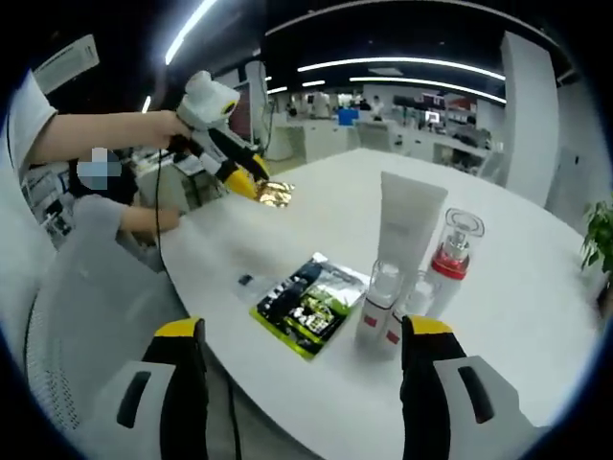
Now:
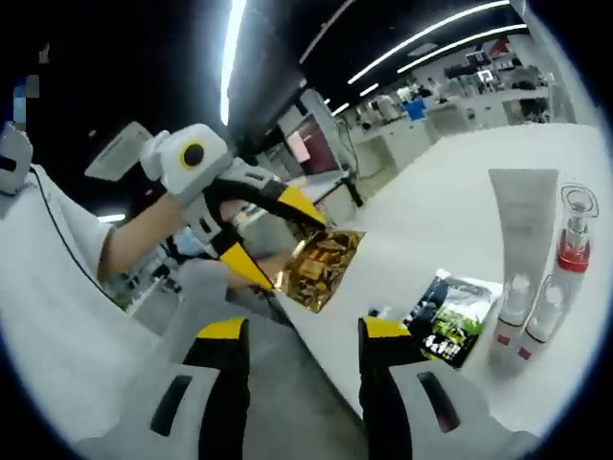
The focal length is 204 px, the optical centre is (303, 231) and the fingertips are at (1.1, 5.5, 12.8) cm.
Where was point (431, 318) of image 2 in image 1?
[301, 293]
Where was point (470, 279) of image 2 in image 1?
[345, 268]
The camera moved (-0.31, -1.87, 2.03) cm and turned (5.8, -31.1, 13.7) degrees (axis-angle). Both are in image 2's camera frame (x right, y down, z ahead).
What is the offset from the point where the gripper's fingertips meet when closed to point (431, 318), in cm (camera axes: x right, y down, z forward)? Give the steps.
Match in image 1: (301, 293)
Lens distortion: too large to triangulate
Depth by eye ≈ 21.5 cm
Right of the camera ≈ 17.2 cm
Down from the camera ≈ 11.7 cm
From the fingertips = (right, down, depth) − fingertips = (17.2, 11.7, 21.5) − (1.1, 5.5, 12.8) = (16.1, 6.2, 8.7) cm
Between the fingers? no
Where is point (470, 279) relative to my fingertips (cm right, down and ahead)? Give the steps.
Match in image 1: (345, 268)
Lens distortion: too large to triangulate
Depth by eye ≈ 21.6 cm
Right of the camera ≈ 24.5 cm
Down from the camera ≈ 7.0 cm
From the fingertips = (right, down, depth) − fingertips = (24.5, 7.0, 21.6) − (1.1, 5.5, 12.8) = (23.4, 1.5, 8.8) cm
Between the fingers? no
